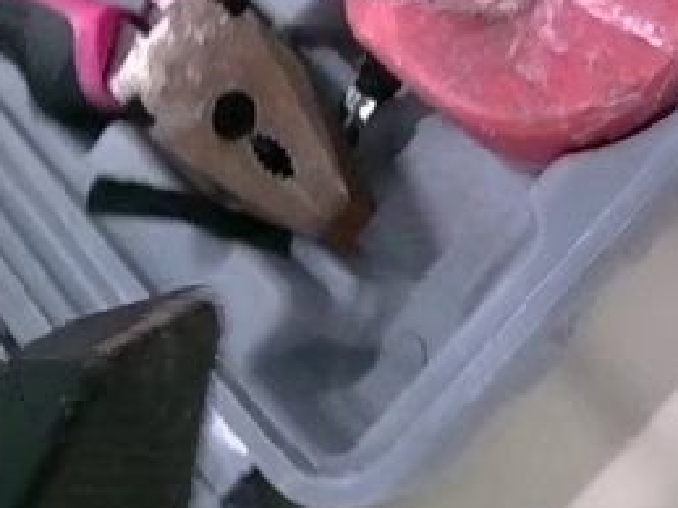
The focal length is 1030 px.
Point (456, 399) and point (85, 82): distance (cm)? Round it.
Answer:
9
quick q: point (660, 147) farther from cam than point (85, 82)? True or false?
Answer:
false
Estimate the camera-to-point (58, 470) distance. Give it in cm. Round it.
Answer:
7
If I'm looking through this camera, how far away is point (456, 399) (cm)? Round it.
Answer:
13
